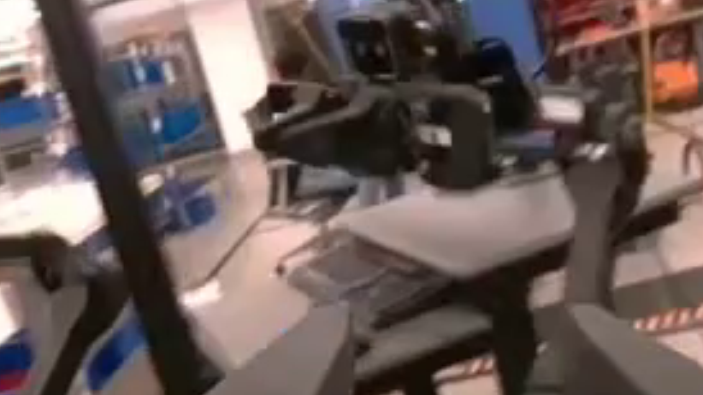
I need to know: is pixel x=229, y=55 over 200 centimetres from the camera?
Yep.
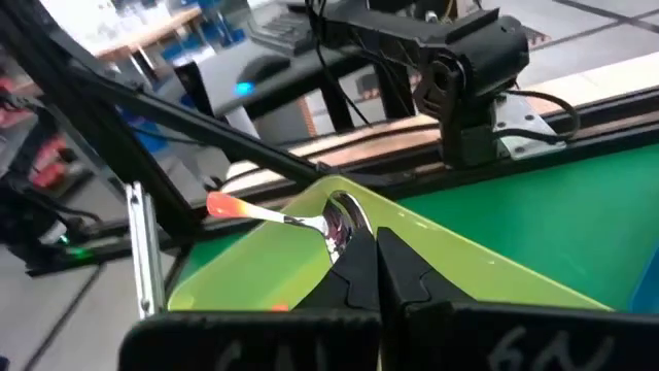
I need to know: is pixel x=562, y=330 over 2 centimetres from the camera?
Yep.
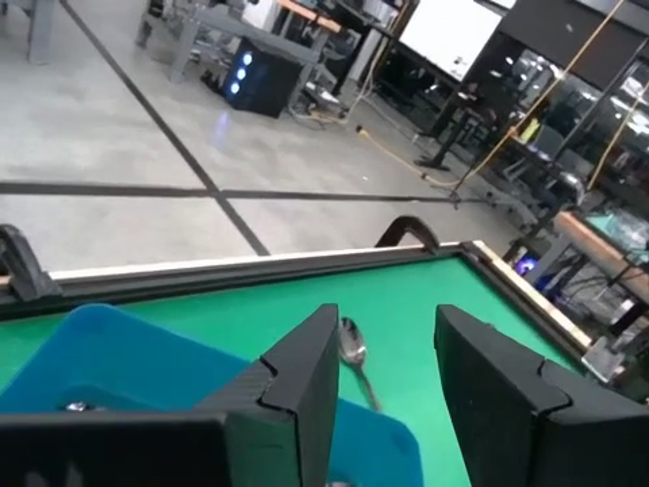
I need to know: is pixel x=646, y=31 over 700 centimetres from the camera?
Nope.
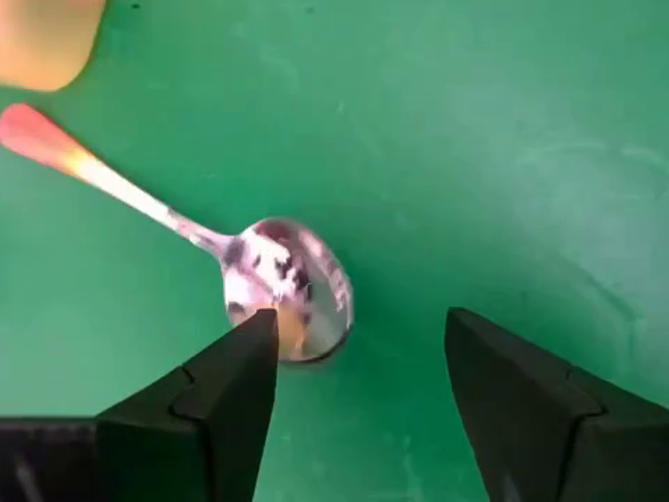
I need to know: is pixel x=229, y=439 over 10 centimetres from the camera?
Nope.
